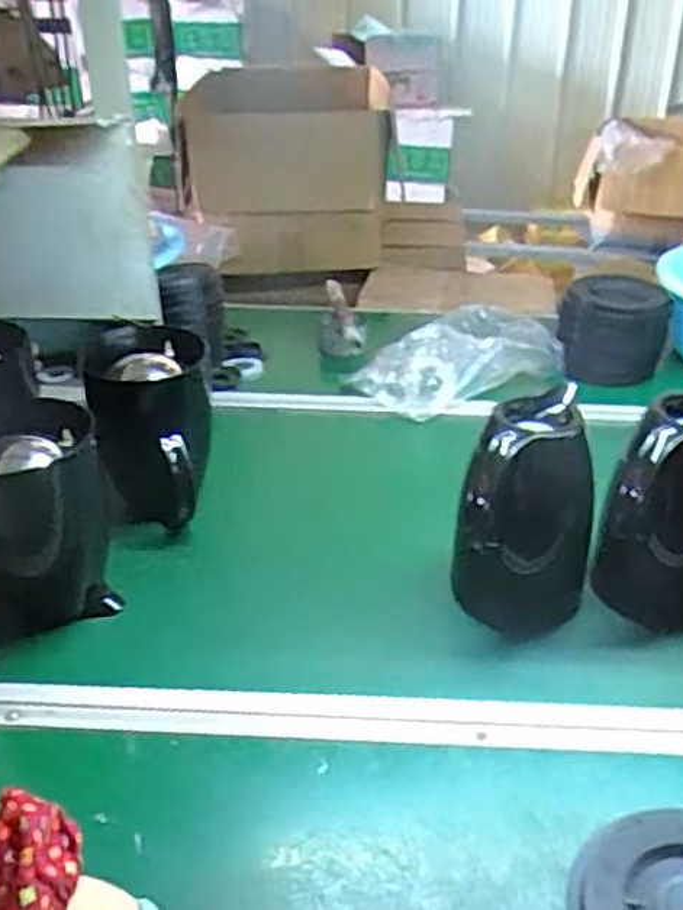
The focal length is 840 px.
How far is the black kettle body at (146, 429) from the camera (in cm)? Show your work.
Edges: (148, 325), (170, 533)
True span ≈ 22.2 cm
Span in the image = sqrt((170 - 148)^2 + (533 - 325)^2) = 209 px
Depth = focal length * true span / span in the image = 840 * 22.2 / 209 = 89.2 cm
